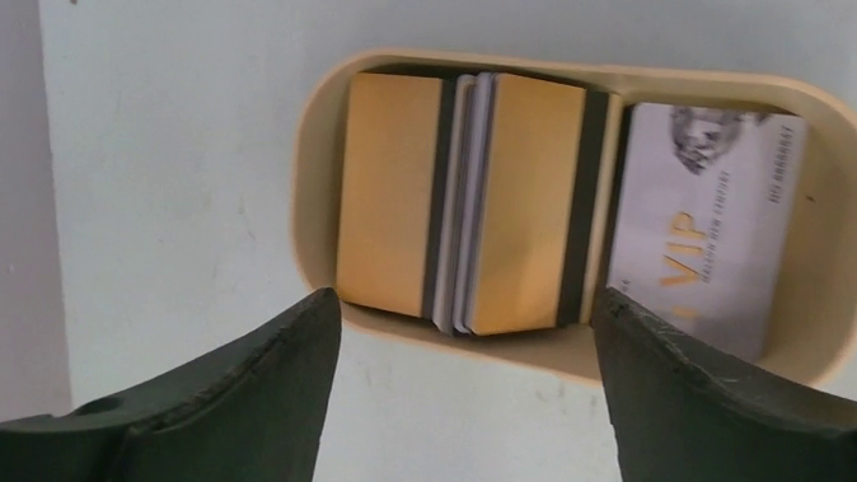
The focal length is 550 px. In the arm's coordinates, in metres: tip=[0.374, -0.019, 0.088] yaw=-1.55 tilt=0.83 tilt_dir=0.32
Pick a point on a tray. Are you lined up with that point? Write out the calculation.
Tray: pixel (313, 181)
Spot straight below the gripper: (501, 276)
Offset right in the image: about -0.074 m
Offset up in the image: about 0.033 m
Image right, in the arm's axes = (cos(yaw), sin(yaw)) = (cos(-1.55), sin(-1.55)) = (0.021, -1.000)
Image up, in the arm's axes = (-sin(yaw), cos(yaw)) = (1.000, 0.021)
Move = offset right * image right + offset up * image up = -0.074 * (0.021, -1.000) + 0.033 * (1.000, 0.021) = (0.031, 0.075) m
Target = tip + move = (0.374, -0.019) + (0.031, 0.075) = (0.405, 0.056) m
Distance to move = sqrt(0.031^2 + 0.075^2) = 0.081 m
Lined up (within 0.02 m)? 0.081 >= 0.02, so no
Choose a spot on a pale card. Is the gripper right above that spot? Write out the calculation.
Pale card: pixel (705, 227)
Spot straight below the gripper: (501, 276)
Offset right in the image: about 0.065 m
Offset up in the image: about 0.017 m
Image right, in the arm's axes = (cos(yaw), sin(yaw)) = (cos(-1.55), sin(-1.55)) = (0.021, -1.000)
Image up, in the arm's axes = (-sin(yaw), cos(yaw)) = (1.000, 0.021)
Move = offset right * image right + offset up * image up = 0.065 * (0.021, -1.000) + 0.017 * (1.000, 0.021) = (0.018, -0.065) m
Target = tip + move = (0.374, -0.019) + (0.018, -0.065) = (0.392, -0.084) m
Distance to move = sqrt(0.018^2 + (-0.065)^2) = 0.067 m
Lined up (within 0.02 m)? 0.067 >= 0.02, so no
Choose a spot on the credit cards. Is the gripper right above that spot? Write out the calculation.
Credit cards: pixel (471, 196)
Spot straight below the gripper: (501, 276)
Offset right in the image: about -0.010 m
Offset up in the image: about 0.027 m
Image right, in the arm's axes = (cos(yaw), sin(yaw)) = (cos(-1.55), sin(-1.55)) = (0.021, -1.000)
Image up, in the arm's axes = (-sin(yaw), cos(yaw)) = (1.000, 0.021)
Move = offset right * image right + offset up * image up = -0.010 * (0.021, -1.000) + 0.027 * (1.000, 0.021) = (0.027, 0.011) m
Target = tip + move = (0.374, -0.019) + (0.027, 0.011) = (0.401, -0.008) m
Distance to move = sqrt(0.027^2 + 0.011^2) = 0.029 m
Lined up (within 0.02 m)? 0.029 >= 0.02, so no
